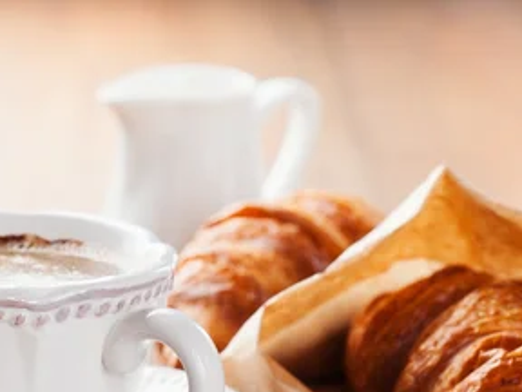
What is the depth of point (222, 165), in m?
1.02
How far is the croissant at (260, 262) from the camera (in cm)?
89.9
